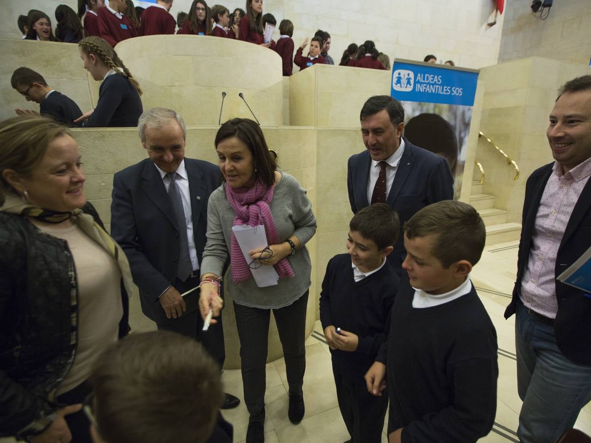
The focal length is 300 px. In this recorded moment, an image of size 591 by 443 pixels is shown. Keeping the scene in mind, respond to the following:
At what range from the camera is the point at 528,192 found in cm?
150

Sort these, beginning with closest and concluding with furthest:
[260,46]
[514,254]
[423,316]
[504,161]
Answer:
[423,316]
[260,46]
[514,254]
[504,161]

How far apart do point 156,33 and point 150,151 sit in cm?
350

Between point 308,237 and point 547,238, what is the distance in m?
1.13

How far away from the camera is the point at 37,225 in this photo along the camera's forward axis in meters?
1.04

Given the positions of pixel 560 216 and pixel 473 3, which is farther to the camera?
pixel 473 3

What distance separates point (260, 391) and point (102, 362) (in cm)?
137

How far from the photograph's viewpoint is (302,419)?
205cm

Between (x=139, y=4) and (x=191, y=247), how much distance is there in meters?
6.55

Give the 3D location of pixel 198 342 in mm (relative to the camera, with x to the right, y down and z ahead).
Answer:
(-215, 270, 662)

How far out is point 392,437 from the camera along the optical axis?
107 cm

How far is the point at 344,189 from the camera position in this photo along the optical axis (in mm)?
2997

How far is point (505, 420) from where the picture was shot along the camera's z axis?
2033mm

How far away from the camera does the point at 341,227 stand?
3079mm

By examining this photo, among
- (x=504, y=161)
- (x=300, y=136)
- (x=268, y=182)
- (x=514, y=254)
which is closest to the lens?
(x=268, y=182)

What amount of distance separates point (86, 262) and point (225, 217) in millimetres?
653

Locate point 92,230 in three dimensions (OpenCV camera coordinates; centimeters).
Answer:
(-80, 3, 118)

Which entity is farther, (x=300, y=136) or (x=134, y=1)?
(x=134, y=1)

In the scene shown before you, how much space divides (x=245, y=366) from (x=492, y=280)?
156 inches

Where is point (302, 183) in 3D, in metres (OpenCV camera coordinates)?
(0.06, -0.32, 2.45)

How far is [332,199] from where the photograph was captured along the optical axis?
2980 mm

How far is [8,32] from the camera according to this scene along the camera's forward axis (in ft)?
17.4

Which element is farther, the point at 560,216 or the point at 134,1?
the point at 134,1
